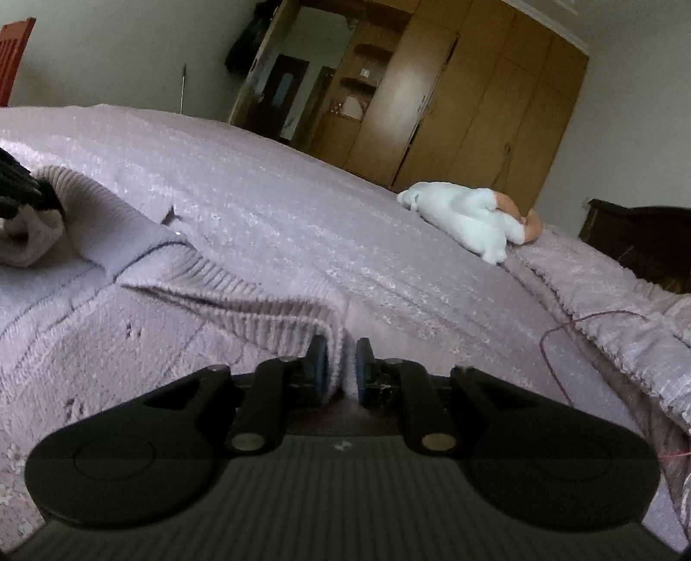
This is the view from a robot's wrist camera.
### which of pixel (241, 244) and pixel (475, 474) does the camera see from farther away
Pixel (241, 244) is deeper.

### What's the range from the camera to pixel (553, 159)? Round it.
Estimated at 8 feet.

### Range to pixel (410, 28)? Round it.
Around 7 feet.

